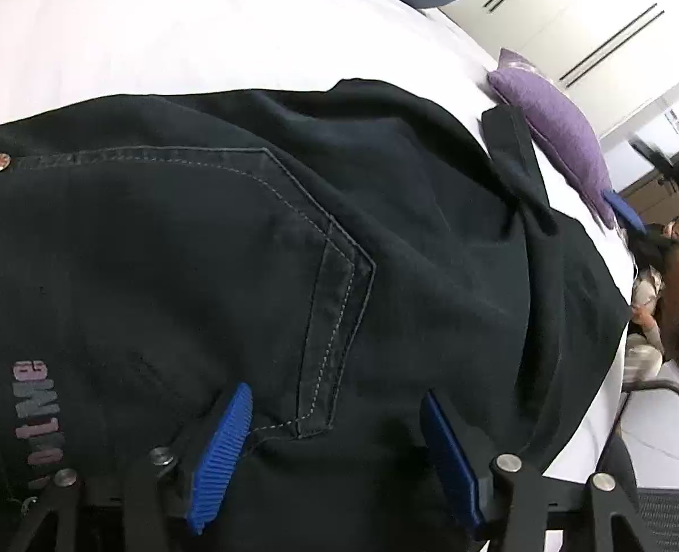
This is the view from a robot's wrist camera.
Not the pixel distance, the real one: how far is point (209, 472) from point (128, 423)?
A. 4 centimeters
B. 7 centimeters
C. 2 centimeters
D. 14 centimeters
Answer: A
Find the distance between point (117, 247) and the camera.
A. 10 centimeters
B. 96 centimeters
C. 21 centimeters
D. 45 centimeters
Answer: A
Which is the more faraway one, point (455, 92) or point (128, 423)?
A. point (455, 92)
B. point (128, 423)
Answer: A
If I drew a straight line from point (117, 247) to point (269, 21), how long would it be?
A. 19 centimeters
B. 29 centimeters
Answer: B
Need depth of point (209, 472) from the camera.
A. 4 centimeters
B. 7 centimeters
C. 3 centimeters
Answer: B
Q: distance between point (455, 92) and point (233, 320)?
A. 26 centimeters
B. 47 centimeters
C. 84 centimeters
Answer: B
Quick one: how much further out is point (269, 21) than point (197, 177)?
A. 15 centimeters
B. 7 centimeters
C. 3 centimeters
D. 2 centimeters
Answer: A
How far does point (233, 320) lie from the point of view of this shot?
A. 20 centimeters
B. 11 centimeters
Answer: B
